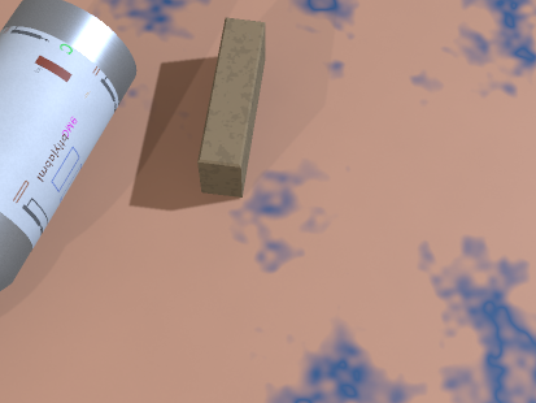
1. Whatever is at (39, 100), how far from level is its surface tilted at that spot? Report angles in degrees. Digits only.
27
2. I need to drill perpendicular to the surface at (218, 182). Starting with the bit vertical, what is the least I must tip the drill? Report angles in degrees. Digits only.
90
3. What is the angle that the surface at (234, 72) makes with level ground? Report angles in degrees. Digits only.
0
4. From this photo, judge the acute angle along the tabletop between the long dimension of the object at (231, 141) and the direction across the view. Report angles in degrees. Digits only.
82
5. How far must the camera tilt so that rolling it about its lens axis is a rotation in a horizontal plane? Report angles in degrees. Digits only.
27
